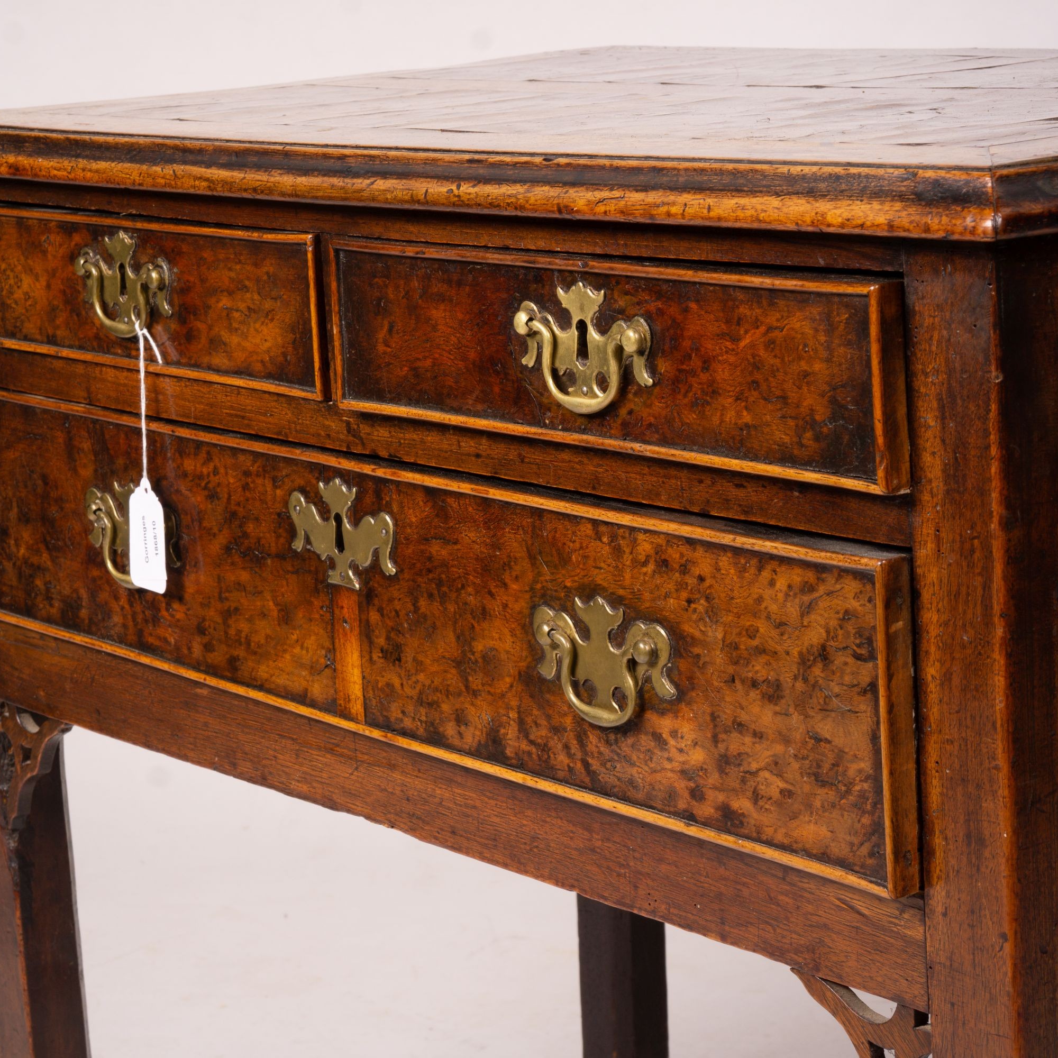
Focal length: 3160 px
Before I do anything, I need to know how wide the brass escutcheon plate at <593, 354> is. I need it in cm. Return JSON. Answer: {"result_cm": 8}
How long is the white string tie at <143, 399>, as best you can tell? I need it in cm. Return JSON. Answer: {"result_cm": 9}
How wide is the white paper tag at <146, 539>, so I know how far to open the claw? I need it in cm. Return JSON. Answer: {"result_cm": 2}
